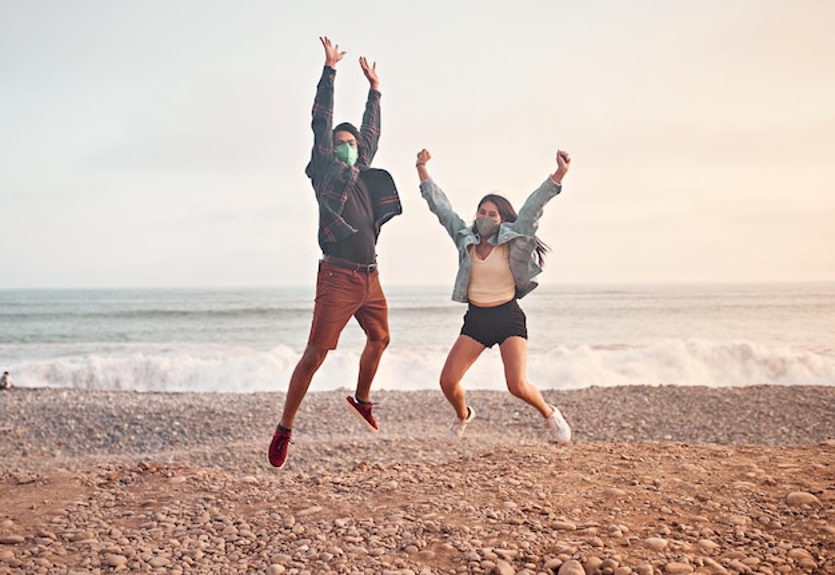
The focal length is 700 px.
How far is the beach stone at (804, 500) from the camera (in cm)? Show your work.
Endpoints: (785, 499), (818, 499)
Actual size ~ 27.3 cm
Size in pixels = 818 - 785 = 33 px
Distance from the camera = focal length * actual size / size in pixels = 700 * 27.3 / 33 = 579.1 cm
